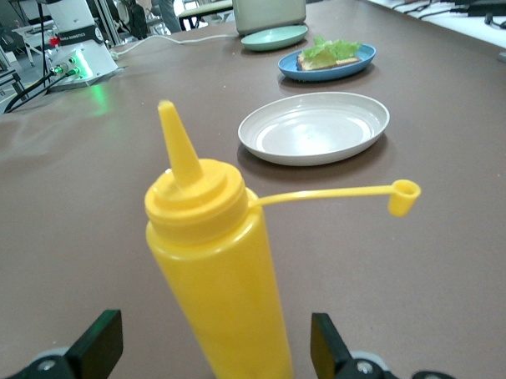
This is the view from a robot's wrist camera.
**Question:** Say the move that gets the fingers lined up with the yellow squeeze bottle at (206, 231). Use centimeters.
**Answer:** left: 0 and up: 6

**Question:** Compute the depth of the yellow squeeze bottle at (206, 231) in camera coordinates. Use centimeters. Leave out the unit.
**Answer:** 11

